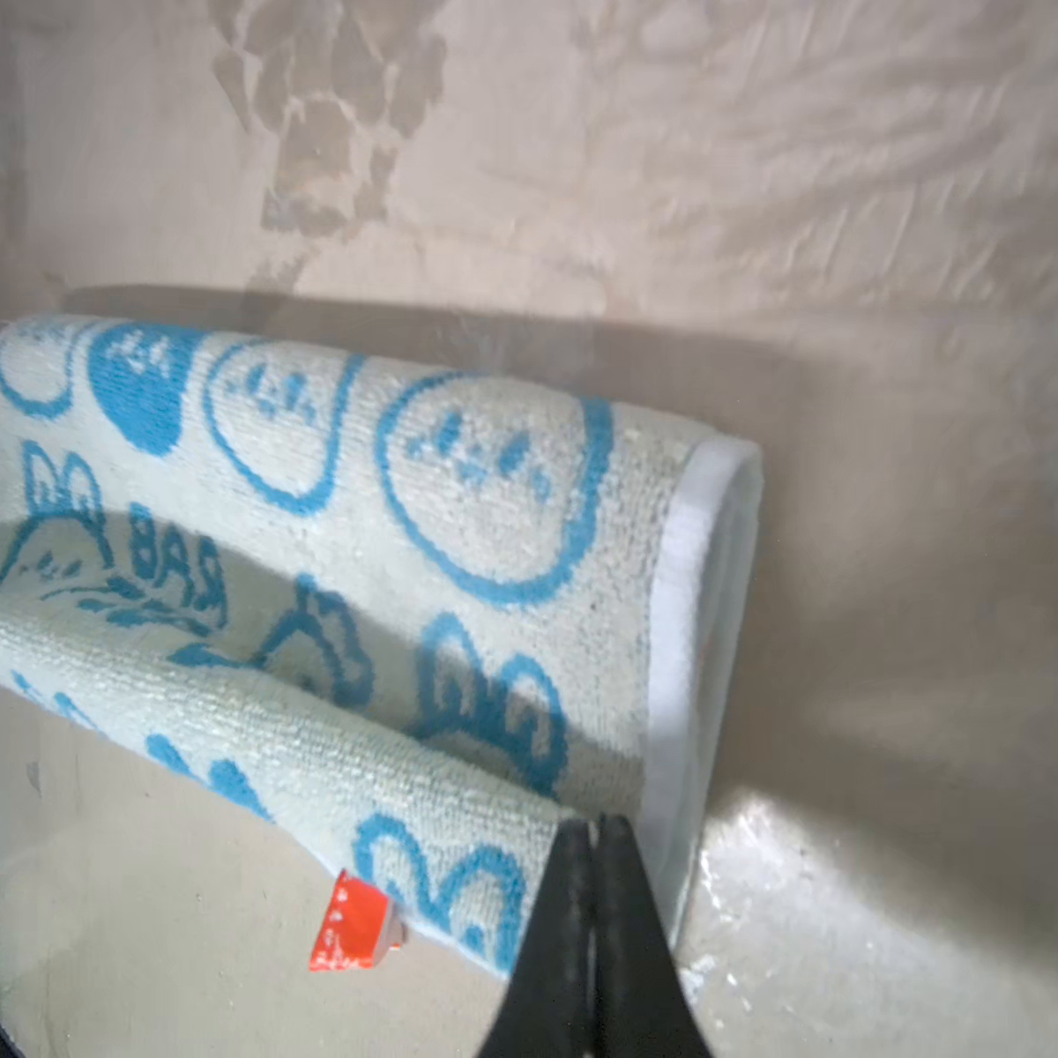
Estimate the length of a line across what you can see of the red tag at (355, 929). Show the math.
Actual span ≈ 1.9 cm
Edges: (325, 919), (399, 944)
Span in pixels = √((399 − 325)² + (944 − 919)²) = 78 px
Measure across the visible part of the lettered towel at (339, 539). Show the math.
Actual span ≈ 9.3 cm
Edges: (276, 824), (380, 360)
Span in pixels = √((380 − 276)² + (824 − 360)²) = 476 px
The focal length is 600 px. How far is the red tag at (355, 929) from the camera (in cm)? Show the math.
Distance from the camera = focal length × actual span ÷ span in pixels = 600 × 1.9 ÷ 78 = 14.6 cm
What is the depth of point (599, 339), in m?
0.117
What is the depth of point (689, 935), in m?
0.119
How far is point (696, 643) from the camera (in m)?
0.096
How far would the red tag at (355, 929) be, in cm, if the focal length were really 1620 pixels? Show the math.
Distance from the camera = focal length × actual span ÷ span in pixels = 1620 × 1.9 ÷ 78 = 39.5 cm
